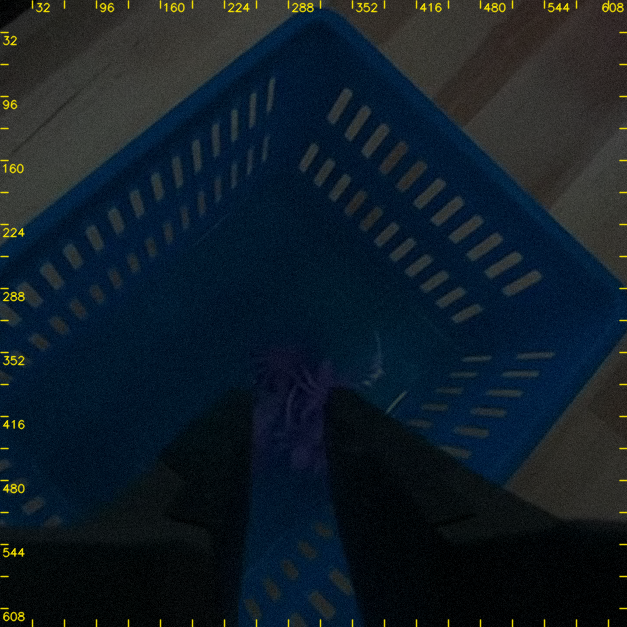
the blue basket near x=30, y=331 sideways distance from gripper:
2.6 inches left.
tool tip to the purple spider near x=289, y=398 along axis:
2.3 inches.
